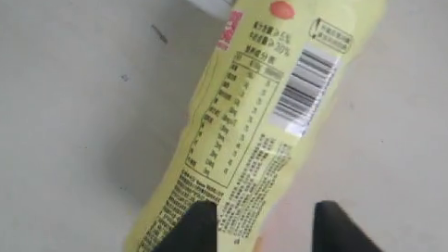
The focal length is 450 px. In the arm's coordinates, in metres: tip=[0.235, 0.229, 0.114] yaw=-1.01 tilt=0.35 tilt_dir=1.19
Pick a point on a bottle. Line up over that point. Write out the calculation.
Bottle: at (311, 5)
Going straight down, the gripper lands at: (303, 169)
Offset right in the picture ≈ 0.003 m
Offset up in the picture ≈ 0.071 m
Picture right, in the arm's axes = (cos(yaw), sin(yaw)) = (cos(-1.01), sin(-1.01)) = (0.532, -0.847)
Picture up, in the arm's axes = (-sin(yaw), cos(yaw)) = (0.847, 0.532)
Move = offset right × picture right + offset up × picture up = 0.003 × (0.532, -0.847) + 0.071 × (0.847, 0.532) = (0.062, 0.035) m
Goal = tip + move = (0.235, 0.229) + (0.062, 0.035) = (0.297, 0.264) m
Distance to move = √(0.062² + 0.035²) = 0.071 m
Lined up before moving (within 0.02 m)? 0.071 ≥ 0.02, so no
